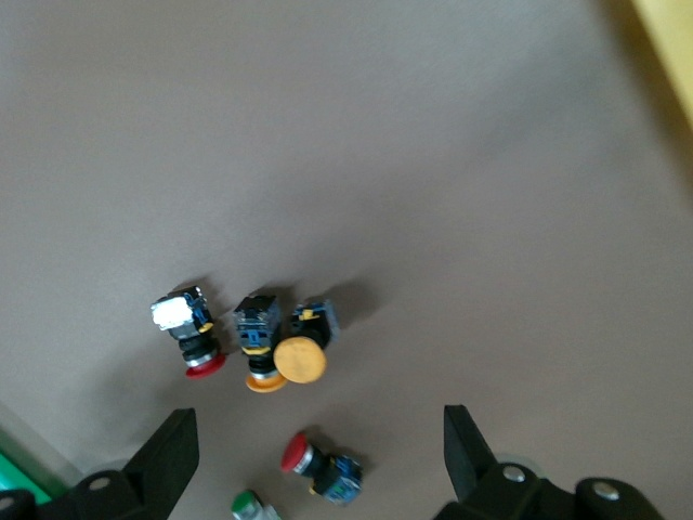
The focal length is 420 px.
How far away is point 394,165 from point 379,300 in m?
0.117

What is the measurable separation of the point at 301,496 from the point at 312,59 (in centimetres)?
43.3

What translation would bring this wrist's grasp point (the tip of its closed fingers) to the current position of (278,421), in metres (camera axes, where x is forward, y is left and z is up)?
(0.260, 0.060, -0.103)

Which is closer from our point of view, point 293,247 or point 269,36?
point 269,36

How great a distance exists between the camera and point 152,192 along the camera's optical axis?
35.5cm

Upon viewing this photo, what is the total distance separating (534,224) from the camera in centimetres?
33.0

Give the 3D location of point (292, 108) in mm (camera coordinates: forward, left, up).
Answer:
(321, 43, 117)

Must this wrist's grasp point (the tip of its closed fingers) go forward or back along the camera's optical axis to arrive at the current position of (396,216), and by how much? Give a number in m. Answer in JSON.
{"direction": "forward", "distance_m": 0.176}

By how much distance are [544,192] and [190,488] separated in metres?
0.475

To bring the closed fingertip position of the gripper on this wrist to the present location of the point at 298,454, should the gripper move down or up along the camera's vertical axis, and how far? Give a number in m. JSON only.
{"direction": "down", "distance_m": 0.126}

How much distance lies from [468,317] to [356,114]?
0.193 meters

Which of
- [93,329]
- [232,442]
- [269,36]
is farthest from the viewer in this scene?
[232,442]

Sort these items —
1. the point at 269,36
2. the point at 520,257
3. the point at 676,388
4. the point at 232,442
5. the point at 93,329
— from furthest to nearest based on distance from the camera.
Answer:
1. the point at 232,442
2. the point at 93,329
3. the point at 676,388
4. the point at 520,257
5. the point at 269,36

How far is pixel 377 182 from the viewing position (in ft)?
1.091

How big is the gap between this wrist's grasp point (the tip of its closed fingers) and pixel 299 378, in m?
0.157

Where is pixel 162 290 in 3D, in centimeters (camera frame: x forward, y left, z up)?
(38.7, 17.2, -2.7)

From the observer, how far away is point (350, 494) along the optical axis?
1.342ft

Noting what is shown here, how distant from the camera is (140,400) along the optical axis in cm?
43.4

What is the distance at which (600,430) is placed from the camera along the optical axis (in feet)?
1.261

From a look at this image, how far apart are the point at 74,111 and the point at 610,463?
57.1 cm

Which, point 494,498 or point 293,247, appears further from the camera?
point 293,247

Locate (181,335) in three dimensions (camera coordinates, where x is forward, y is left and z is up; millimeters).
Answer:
(364, 146, -64)

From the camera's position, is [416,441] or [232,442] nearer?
[416,441]

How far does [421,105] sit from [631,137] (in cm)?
15.3

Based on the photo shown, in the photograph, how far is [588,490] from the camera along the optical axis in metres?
0.096

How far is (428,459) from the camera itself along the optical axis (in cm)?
41.8

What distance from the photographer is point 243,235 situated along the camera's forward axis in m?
0.360
